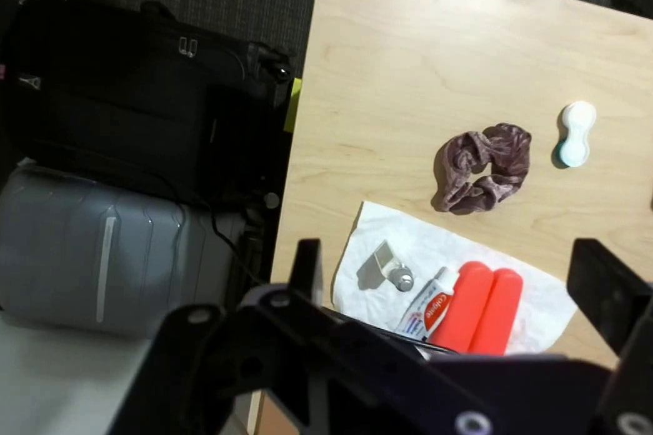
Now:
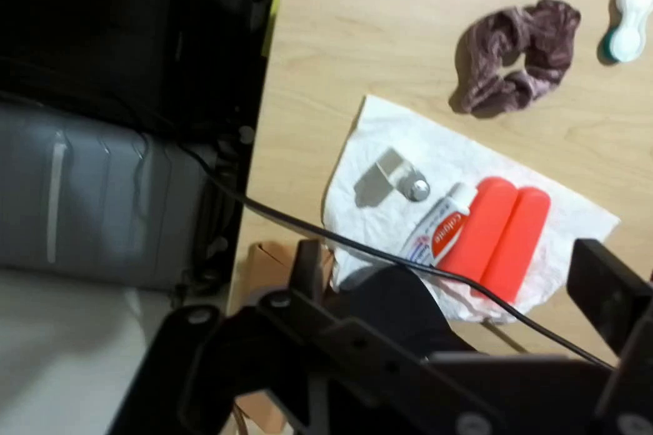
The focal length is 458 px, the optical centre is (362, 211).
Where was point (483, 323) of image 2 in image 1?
hidden
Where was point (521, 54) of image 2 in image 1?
[488, 164]
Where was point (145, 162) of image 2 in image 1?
[183, 229]
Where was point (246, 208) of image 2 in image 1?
hidden
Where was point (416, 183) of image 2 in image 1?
[402, 277]
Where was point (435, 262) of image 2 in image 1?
[428, 334]
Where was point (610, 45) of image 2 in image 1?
[560, 154]
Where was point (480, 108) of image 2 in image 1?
[454, 209]
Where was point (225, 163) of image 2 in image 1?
[252, 229]
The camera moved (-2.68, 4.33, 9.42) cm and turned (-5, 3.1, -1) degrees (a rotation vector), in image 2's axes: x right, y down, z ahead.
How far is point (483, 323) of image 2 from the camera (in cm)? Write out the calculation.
In image 1: hidden, so can't triangulate
Depth by eye ≈ 48.6 cm
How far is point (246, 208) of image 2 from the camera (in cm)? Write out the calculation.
In image 1: hidden, so can't triangulate
Depth by eye ≈ 39.4 cm
